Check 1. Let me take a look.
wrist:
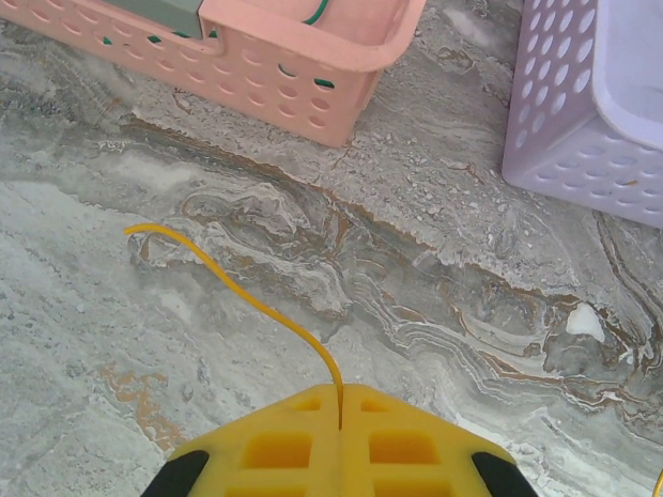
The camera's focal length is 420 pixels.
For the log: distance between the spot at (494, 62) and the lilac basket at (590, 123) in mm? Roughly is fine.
111 millimetres

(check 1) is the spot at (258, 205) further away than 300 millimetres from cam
No

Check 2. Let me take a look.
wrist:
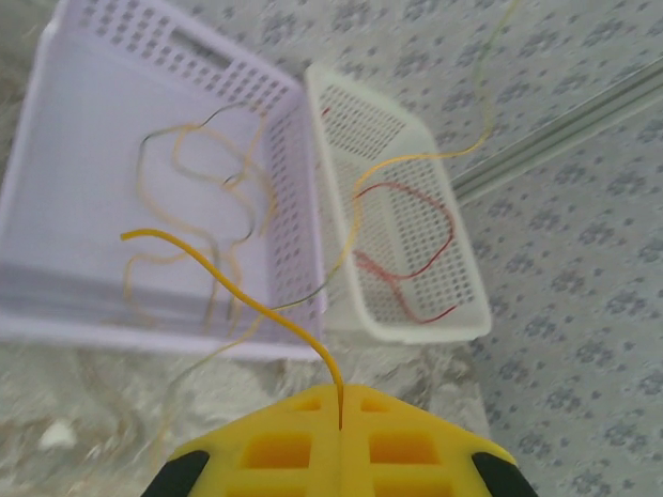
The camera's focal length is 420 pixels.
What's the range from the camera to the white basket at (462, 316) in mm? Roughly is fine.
570 millimetres

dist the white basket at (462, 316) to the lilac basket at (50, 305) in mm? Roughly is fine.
469 millimetres

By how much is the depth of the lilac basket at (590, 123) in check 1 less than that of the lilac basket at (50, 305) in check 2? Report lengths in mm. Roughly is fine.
163 millimetres

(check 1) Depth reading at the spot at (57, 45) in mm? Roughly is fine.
209 millimetres

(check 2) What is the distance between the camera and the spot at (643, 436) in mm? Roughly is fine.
556 millimetres

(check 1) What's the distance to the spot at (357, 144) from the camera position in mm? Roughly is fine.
218 millimetres

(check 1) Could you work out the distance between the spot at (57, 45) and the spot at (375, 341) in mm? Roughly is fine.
215 millimetres

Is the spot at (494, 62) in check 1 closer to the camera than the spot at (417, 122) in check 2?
Yes

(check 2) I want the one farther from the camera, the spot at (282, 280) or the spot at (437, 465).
The spot at (282, 280)

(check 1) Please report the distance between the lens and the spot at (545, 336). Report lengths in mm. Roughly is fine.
207 millimetres

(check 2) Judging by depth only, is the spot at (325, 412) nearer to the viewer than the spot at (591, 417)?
Yes

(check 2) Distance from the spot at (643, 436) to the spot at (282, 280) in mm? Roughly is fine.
533 millimetres

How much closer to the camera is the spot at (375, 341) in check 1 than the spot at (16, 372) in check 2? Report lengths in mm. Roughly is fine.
91 millimetres

